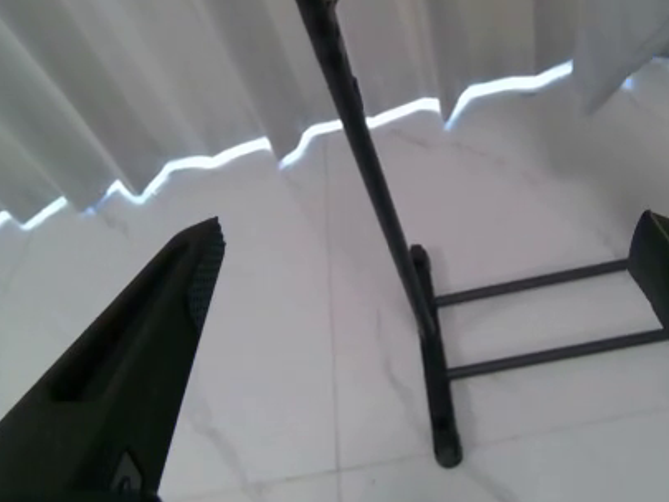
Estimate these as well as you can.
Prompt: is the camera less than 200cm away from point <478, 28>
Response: Yes.

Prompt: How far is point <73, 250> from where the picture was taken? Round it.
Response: Approximately 135cm.

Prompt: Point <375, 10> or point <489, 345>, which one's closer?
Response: Pretty sure it's point <489, 345>.

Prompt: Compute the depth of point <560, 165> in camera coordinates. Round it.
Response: The depth is 107cm.

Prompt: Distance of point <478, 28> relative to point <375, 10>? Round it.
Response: I'd say 24cm.

